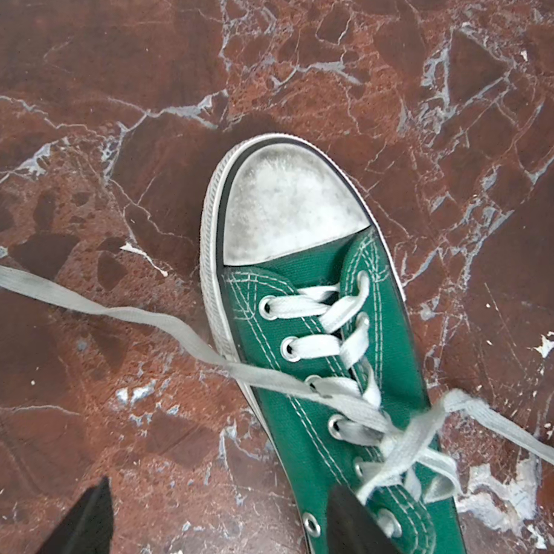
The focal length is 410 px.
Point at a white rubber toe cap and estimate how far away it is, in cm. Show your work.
Position in the image: (295, 208)
Opposite edges: (224, 216), (344, 180)
Size in the image = √((344 − 224)² + (216 − 180)²) = 125 px
Actual size ≈ 5.8 cm
Depth = focal length × actual size / size in the image = 410 × 5.8 / 125 = 19.0 cm
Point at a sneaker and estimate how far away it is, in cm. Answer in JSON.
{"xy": [299, 278], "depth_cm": 17.4}
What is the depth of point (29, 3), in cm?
22.3
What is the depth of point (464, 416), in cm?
21.2
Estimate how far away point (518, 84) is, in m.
0.25
